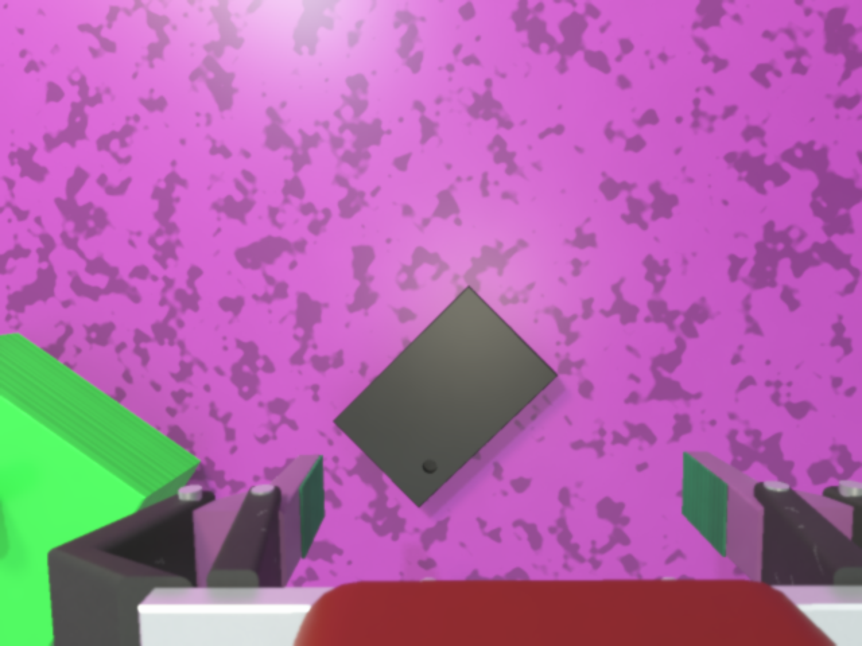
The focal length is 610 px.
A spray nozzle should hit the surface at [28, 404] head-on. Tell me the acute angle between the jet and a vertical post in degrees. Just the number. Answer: 90
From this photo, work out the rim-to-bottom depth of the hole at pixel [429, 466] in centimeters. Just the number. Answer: 0.3
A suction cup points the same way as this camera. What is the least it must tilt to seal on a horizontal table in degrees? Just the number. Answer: 7
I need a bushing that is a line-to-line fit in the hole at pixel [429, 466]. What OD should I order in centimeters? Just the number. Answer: 0.5
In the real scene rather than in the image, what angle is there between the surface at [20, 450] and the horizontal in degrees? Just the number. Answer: 0
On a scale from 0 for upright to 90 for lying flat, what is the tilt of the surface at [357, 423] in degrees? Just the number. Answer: 90
